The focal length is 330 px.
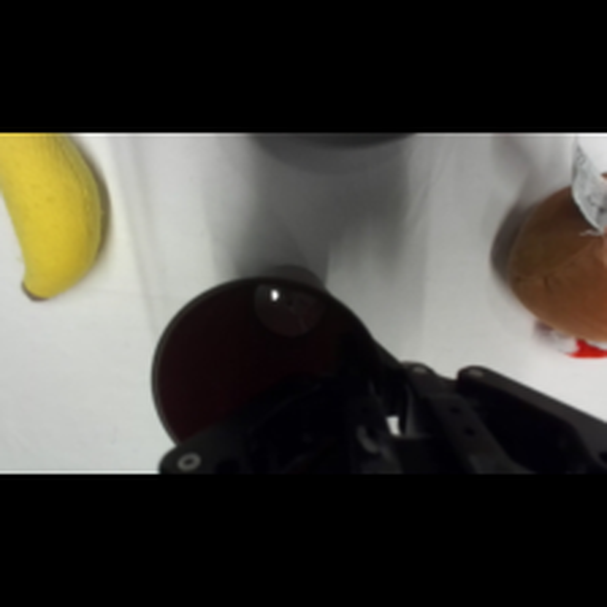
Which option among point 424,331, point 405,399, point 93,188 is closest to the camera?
point 405,399

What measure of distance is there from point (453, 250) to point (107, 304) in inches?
11.06

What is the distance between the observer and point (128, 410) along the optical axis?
29.9 centimetres

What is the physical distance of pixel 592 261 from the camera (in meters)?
0.19

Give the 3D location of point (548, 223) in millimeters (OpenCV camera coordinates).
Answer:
(156, -54, 209)

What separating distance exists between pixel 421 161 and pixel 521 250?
93mm

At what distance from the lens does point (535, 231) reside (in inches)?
8.56

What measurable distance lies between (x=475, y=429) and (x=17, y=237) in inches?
11.07

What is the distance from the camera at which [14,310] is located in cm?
26.7

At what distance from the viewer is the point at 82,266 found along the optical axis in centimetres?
23.5

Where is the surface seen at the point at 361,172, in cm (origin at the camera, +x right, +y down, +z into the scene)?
(4.1, -9.8, 23.7)

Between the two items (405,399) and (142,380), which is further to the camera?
(142,380)

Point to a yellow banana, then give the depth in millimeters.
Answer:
(58, 210), 207 millimeters

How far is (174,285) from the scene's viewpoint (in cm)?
26.2

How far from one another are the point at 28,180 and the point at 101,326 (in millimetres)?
119

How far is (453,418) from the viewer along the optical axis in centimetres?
8.6

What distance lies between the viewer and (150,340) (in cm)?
27.7

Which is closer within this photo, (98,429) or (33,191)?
(33,191)
